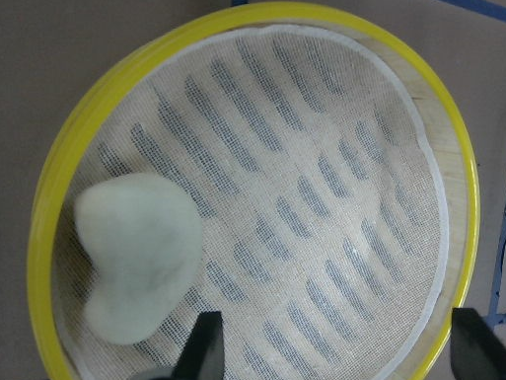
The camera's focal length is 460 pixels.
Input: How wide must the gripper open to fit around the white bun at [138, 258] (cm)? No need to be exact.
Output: 5cm
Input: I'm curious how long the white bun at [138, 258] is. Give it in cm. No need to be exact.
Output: 7cm
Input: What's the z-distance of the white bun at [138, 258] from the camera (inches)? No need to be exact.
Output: 8in
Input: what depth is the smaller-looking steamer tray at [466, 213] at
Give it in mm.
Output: 264mm
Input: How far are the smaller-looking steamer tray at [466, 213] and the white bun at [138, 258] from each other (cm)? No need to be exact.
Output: 18cm
